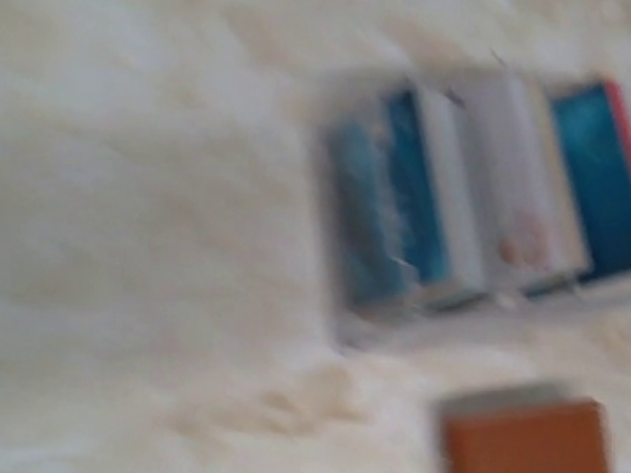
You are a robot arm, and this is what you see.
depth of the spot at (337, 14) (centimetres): 35.9
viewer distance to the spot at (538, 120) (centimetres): 28.3
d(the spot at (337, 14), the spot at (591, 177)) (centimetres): 15.6
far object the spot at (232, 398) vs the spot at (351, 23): spot at (351, 23)
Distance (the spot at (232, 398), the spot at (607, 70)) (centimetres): 29.1
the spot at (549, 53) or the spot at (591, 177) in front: spot at (591, 177)
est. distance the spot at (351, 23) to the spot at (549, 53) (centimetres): 11.9
